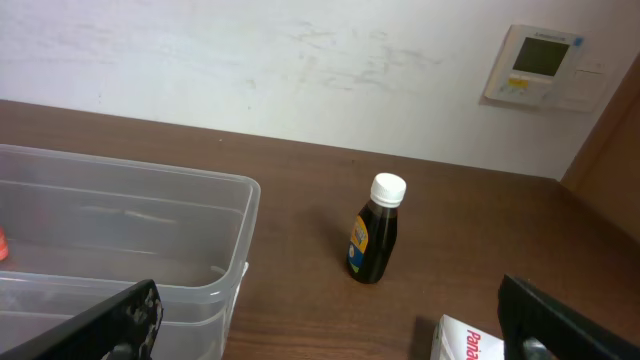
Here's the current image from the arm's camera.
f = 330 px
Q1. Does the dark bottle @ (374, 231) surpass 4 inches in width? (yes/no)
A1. no

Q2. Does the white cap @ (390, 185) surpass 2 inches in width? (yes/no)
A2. no

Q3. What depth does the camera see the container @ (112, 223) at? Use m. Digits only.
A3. 0.296

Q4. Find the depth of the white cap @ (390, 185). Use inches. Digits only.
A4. 11.6

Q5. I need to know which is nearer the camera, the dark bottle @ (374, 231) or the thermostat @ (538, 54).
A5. dark bottle

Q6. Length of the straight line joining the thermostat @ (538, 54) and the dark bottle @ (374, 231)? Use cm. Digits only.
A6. 51.3

